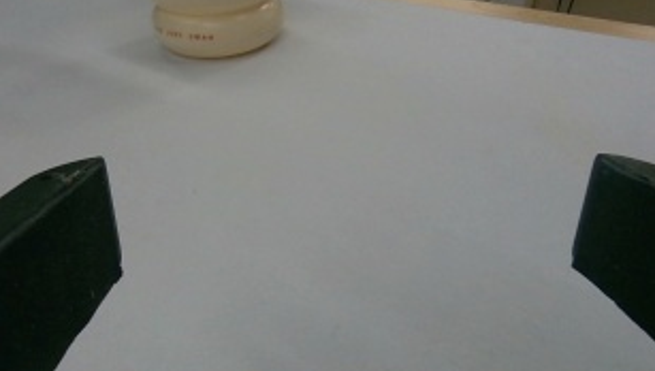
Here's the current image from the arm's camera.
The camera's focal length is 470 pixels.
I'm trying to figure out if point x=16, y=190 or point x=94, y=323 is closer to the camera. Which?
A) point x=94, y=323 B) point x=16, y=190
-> B)
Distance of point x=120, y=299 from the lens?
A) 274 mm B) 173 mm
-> B)
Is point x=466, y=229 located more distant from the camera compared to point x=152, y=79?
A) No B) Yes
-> A)
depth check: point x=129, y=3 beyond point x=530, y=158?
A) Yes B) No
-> A)
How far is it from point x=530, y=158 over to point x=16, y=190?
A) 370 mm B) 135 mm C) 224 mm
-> C)
